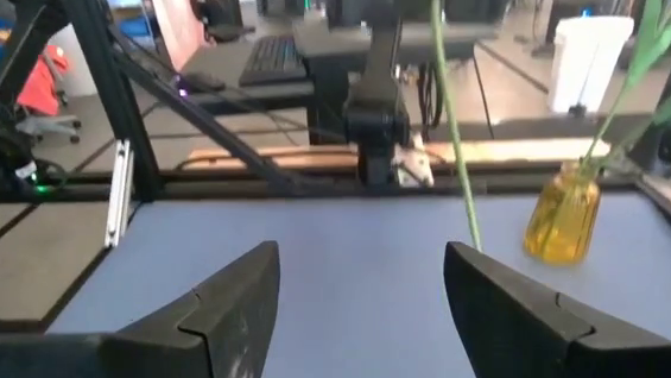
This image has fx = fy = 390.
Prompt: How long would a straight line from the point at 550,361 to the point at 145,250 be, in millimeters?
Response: ~528 mm

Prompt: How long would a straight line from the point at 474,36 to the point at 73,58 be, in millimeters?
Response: ~3751 mm

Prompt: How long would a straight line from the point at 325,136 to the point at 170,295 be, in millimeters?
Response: ~488 mm

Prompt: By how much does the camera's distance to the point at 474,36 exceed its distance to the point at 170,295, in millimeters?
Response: ~468 mm

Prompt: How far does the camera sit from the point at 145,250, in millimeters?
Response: ~502 mm

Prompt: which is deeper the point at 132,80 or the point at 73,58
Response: the point at 73,58

